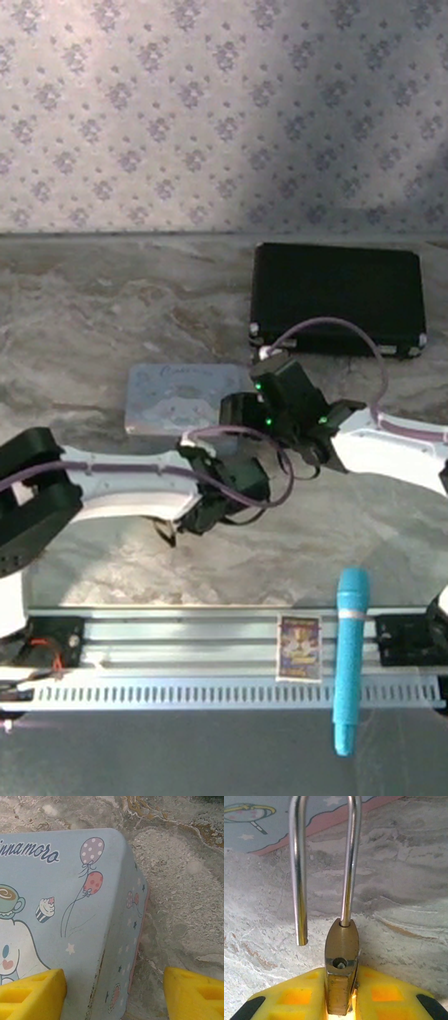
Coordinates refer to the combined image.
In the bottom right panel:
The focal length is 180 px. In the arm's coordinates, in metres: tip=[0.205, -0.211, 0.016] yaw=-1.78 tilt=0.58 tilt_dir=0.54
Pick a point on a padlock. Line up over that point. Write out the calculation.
Padlock: pixel (341, 950)
Going straight down, the gripper lands at: (341, 972)
Error right in the image: about 0.010 m
Error up in the image: about 0.020 m
Image right, in the arm's axes = (cos(yaw), sin(yaw)) = (cos(-1.78), sin(-1.78)) = (-0.208, -0.978)
Image up, in the arm's axes = (-sin(yaw), cos(yaw)) = (0.978, -0.208)
Move = error right * image right + error up * image up = 0.010 * (-0.208, -0.978) + 0.020 * (0.978, -0.208) = (0.017, -0.014) m
New position = tip + move = (0.205, -0.211) + (0.017, -0.014) = (0.222, -0.225) m
Distance to move = sqrt(0.017^2 + (-0.014)^2) = 0.022 m
Lined up before the move (within 0.02 m)? 0.022 >= 0.02, so no
